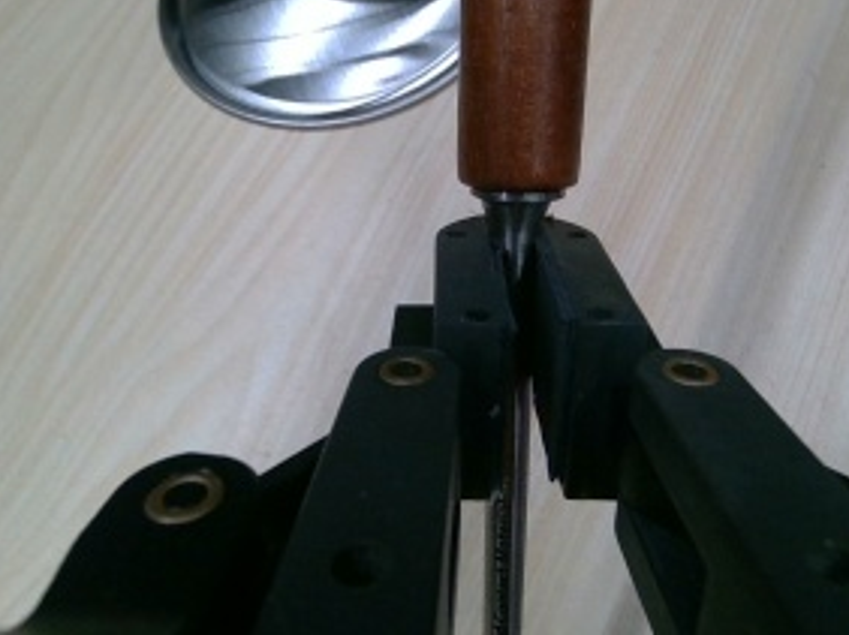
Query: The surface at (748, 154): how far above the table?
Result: Approx. 0 mm
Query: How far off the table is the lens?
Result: Approx. 198 mm
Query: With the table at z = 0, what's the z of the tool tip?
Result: Approx. 90 mm
